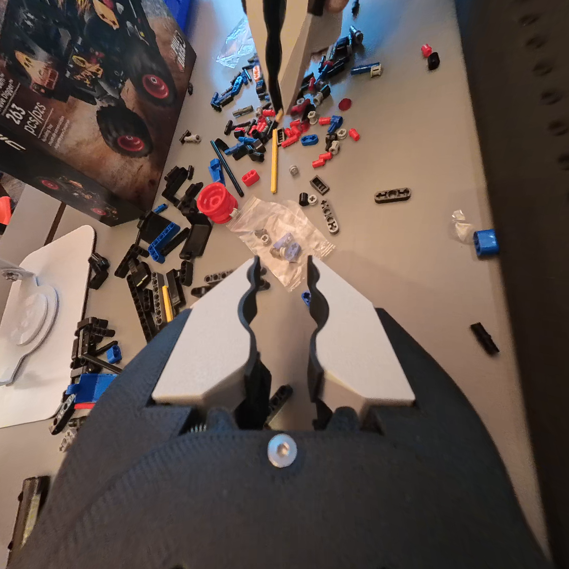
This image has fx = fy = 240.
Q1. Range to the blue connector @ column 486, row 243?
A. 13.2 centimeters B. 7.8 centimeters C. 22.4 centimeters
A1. A

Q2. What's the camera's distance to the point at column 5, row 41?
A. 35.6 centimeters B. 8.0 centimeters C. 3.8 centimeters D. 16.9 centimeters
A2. D

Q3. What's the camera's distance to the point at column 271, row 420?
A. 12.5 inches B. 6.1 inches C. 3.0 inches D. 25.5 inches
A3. B

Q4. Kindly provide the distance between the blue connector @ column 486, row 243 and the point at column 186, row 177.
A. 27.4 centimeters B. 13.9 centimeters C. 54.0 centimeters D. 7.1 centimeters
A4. A

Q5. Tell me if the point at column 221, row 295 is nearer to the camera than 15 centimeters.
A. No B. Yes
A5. B

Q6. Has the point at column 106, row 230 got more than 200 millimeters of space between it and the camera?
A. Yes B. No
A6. A

